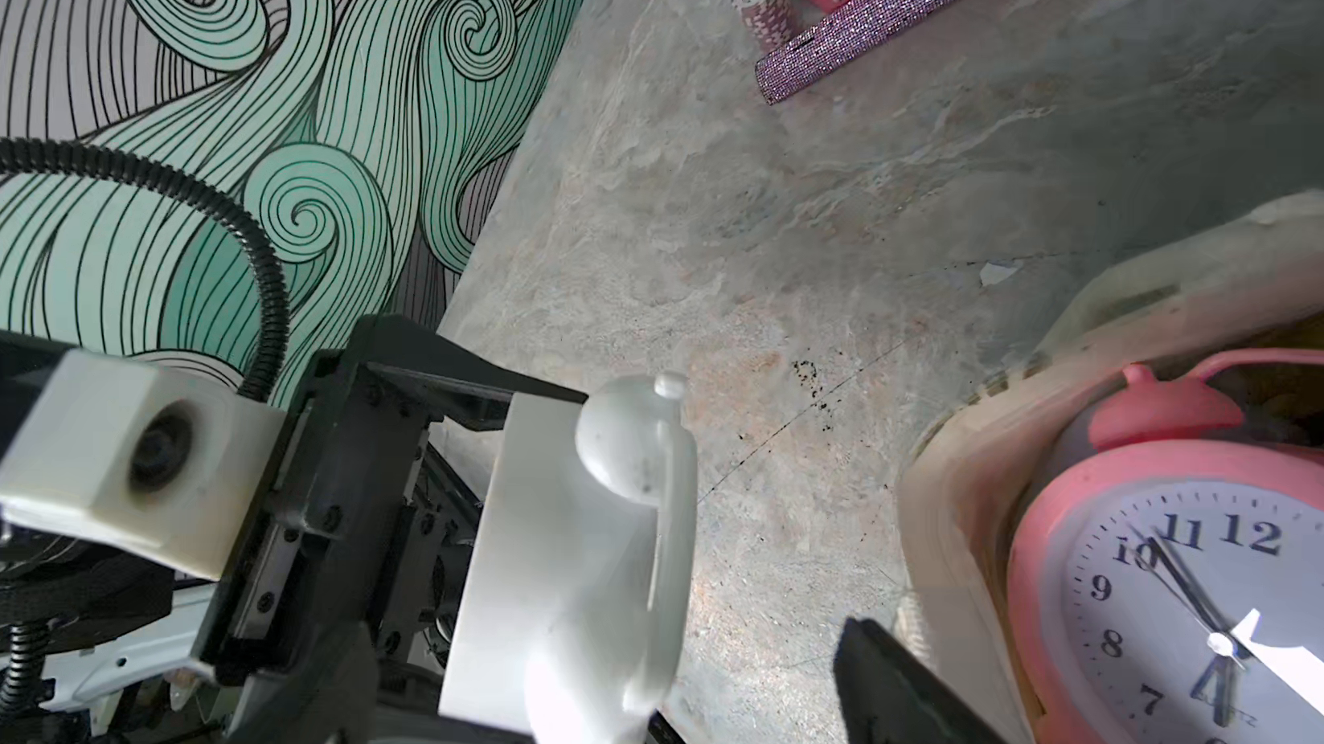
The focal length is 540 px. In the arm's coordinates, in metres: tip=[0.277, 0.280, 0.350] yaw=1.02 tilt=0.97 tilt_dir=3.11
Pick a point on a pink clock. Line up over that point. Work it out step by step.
Pink clock: at (1179, 590)
Where the gripper would land: (904, 573)
Offset right in the picture ≈ 0.099 m
Offset up in the picture ≈ 0.005 m (measured in the arm's xy plane; from this camera angle, the point appears below the landing spot)
Picture right, in the arm's axes = (cos(yaw), sin(yaw)) = (cos(1.02), sin(1.02)) = (0.523, 0.852)
Picture up, in the arm's axes = (-sin(yaw), cos(yaw)) = (-0.852, 0.523)
Move = offset right × picture right + offset up × picture up = 0.099 × (0.523, 0.852) + 0.005 × (-0.852, 0.523) = (0.048, 0.087) m
New position = tip + move = (0.277, 0.280) + (0.048, 0.087) = (0.325, 0.367) m
Length of the move = √(0.048² + 0.087²) = 0.099 m
Lined up before moving (within 0.02 m)? 0.099 ≥ 0.02, so no
